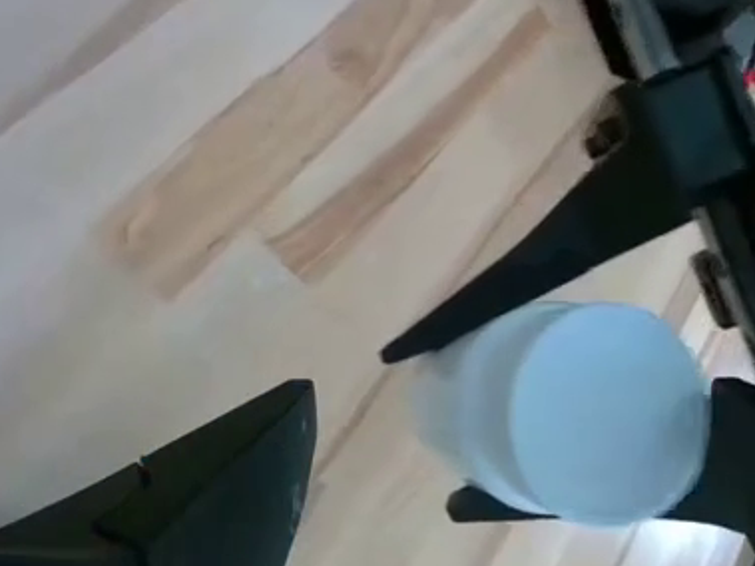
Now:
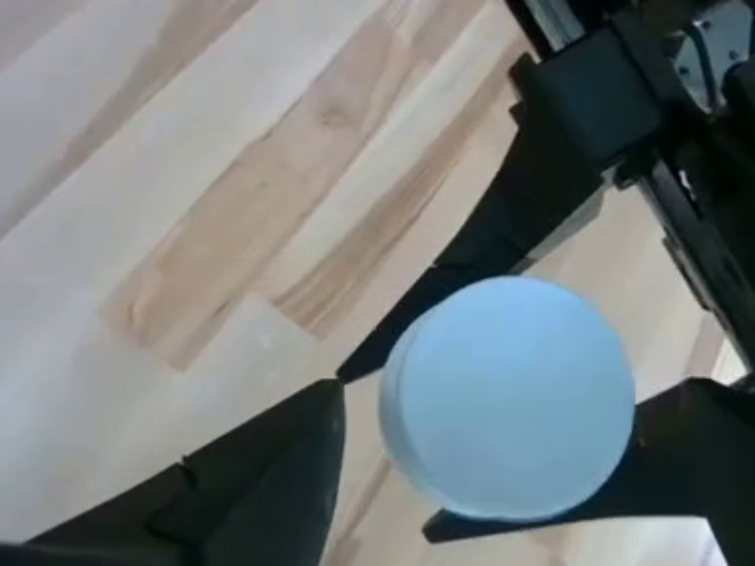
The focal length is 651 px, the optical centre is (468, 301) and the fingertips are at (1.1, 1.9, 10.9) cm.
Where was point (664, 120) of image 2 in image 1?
[747, 162]
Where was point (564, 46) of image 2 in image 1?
[659, 73]
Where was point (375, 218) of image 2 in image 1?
[377, 170]
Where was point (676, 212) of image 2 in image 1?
[728, 239]
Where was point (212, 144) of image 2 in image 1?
[221, 72]
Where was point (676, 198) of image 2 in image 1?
[731, 226]
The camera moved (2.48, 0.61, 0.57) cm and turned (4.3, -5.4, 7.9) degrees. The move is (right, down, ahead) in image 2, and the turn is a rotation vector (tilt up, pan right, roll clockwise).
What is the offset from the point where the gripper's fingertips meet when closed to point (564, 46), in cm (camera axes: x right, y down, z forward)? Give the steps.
Match in image 1: (659, 73)
Lens distortion: small
Without the rotation = (659, 73) rotated by (-4.3, 5.4, -7.9) degrees = (691, 92)
Shift in x = 691 - 564 = 127 px
Pixels from centre = 691 - 468 = 223 px
Depth = (focal length * move right - pixels from centre * move ahead) / shift = (651 * 2.48 - 223 * 0.57) / 127 = (1614.48 - 127.11) / 127 = 1487.37 / 127 = 11.7 cm
Right of the camera = (x - centre x) * depth / focal length = (564 - 468) * 11.7 / 651 = 1.7 cm
Down from the camera = (y - centre y) * depth / focal length = (46 - 301) * 11.7 / 651 = -4.6 cm
From the fingertips = (right, down, depth) - fingertips = (1.7, -4.6, 11.7) - (1.1, 1.9, 10.9) = (0.6, -6.5, 0.8) cm
Between the fingers? no
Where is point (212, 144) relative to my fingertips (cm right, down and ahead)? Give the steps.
Match in image 1: (221, 72)
Lens distortion: small
Without the rotation = (221, 72) rotated by (-4.3, 5.4, -7.9) degrees = (269, 162)
Shift in x = 269 - 212 = 57 px
Pixels from centre = 269 - 468 = -199 px
Depth = (focal length * move right - pixels from centre * move ahead) / shift = (651 * 2.48 - (-199) * 0.57) / 57 = (1614.48 - (-113.43)) / 57 = 1727.91 / 57 = 30.3 cm
Right of the camera = (x - centre x) * depth / focal length = (212 - 468) * 30.3 / 651 = -11.9 cm
Down from the camera = (y - centre y) * depth / focal length = (144 - 301) * 30.3 / 651 = -7.3 cm
From the fingertips = (right, down, depth) - fingertips = (-11.9, -7.3, 30.3) - (1.1, 1.9, 10.9) = (-13.0, -9.2, 19.4) cm
Between the fingers? no
